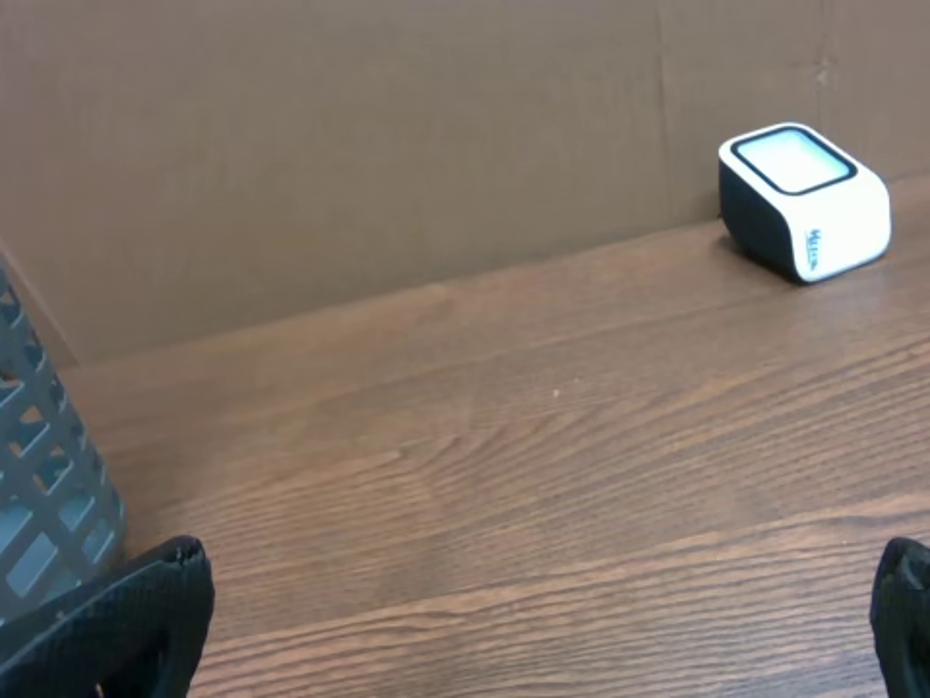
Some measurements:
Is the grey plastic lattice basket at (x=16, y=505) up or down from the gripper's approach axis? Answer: Down.
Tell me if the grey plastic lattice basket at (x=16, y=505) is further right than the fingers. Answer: No.
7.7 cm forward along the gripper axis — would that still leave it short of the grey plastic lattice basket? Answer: Yes.
